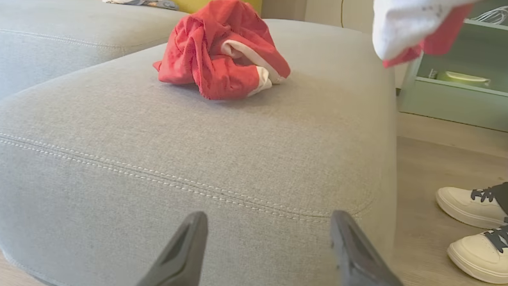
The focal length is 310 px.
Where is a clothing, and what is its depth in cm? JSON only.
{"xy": [221, 55], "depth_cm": 37.9}
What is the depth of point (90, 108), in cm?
37.4
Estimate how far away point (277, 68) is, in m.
0.434
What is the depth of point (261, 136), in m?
0.352
